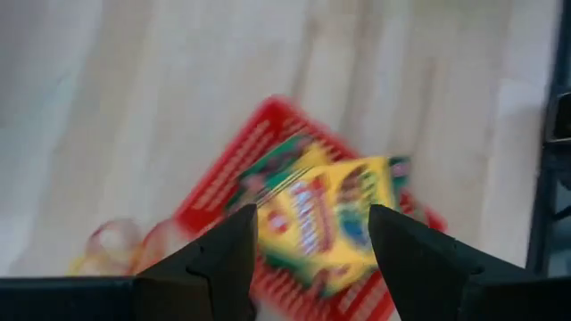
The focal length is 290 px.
**Question:** I need to know: is the red tray seen at <227, 174> nearer the camera than pixel <377, 133> is? Reply YES or NO.
**Answer:** YES.

**Question:** how far away is pixel <291, 212> from the camera in this shot
No need to be exact.
**Answer:** 20 cm.

**Question:** Does pixel <511, 94> lie farther from the camera than pixel <312, 308>? Reply YES or NO.
**Answer:** YES.

**Question:** Which is closer to the camera if you compare pixel <430, 100> and pixel <317, 193>?
**Answer:** Pixel <317, 193>.

**Question:** Determine the distance from the red tray seen at <227, 174> to pixel <312, 308>. No need to be exact.
**Answer:** 11 cm.

**Question:** Can you estimate how far pixel <317, 193> is from pixel <437, 138>? No need to be exact.
**Answer:** 14 cm.

**Question:** What depth does the camera see pixel <437, 138> at? No need to be exact.
**Answer:** 26 cm.

